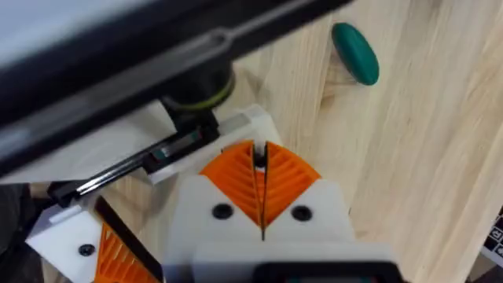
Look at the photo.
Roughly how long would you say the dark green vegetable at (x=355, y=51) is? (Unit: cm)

9 cm

